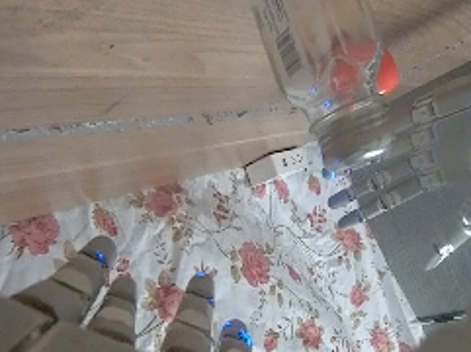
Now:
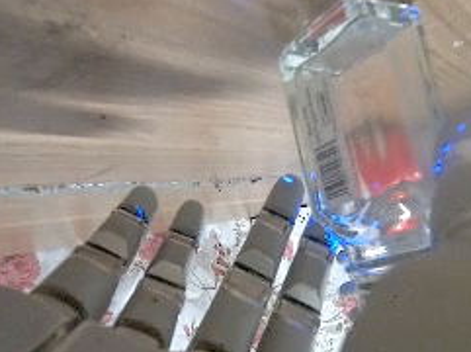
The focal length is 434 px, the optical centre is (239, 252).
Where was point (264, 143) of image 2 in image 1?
[244, 69]
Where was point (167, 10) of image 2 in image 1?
out of view
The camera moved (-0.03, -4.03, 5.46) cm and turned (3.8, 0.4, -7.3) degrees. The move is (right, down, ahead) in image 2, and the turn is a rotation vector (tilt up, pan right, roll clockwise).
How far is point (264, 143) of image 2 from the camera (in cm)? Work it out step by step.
In image 1: (244, 69)
Lens distortion: small, but non-square pixels can throw off triangulation
Depth ≈ 28.7 cm
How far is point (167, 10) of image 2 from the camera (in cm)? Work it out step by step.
In image 1: out of view, so can't triangulate
Depth ≈ 11.6 cm
